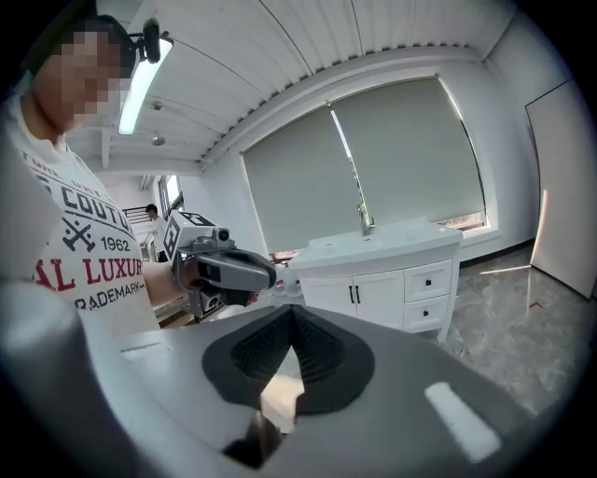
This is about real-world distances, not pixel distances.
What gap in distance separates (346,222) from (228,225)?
7.307 ft

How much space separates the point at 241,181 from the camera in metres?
2.318

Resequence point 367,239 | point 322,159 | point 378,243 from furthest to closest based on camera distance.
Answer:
point 322,159 > point 367,239 > point 378,243

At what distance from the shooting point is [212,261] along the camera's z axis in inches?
6.19

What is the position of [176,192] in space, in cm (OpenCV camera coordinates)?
(-429.7, -156.2, 397.0)

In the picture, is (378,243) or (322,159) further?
(322,159)

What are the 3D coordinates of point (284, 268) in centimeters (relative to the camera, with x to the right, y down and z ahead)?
(-18.5, 45.9, 200.0)

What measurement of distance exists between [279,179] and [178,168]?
2.151m

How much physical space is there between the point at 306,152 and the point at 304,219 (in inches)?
40.31

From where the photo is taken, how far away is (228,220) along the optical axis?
264.8 cm

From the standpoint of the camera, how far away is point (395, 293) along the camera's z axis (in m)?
0.714

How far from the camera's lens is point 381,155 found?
4.987 ft

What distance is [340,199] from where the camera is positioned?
188.2 cm

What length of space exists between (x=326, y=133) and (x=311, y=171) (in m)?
0.602

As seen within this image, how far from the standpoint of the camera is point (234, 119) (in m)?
1.816

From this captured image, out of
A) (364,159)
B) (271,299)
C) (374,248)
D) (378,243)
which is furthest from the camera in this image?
(271,299)

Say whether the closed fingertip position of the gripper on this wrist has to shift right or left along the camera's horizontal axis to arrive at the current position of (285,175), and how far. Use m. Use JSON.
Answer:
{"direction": "left", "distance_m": 0.182}

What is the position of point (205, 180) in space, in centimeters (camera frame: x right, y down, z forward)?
(-205.8, -125.5, 269.9)

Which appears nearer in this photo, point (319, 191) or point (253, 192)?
point (319, 191)

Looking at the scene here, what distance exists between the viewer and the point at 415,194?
1456mm

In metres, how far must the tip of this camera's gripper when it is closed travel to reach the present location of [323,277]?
0.814

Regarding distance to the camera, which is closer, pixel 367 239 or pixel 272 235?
pixel 367 239

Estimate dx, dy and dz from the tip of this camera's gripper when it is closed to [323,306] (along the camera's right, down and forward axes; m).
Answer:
(0.186, 0.439, 0.815)

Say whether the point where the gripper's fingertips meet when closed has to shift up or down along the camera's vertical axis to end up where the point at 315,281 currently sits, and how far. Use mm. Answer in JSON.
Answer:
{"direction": "down", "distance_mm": 243}

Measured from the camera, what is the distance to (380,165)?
5.121ft

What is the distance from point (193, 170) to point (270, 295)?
10.012 ft

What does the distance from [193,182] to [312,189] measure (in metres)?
3.032
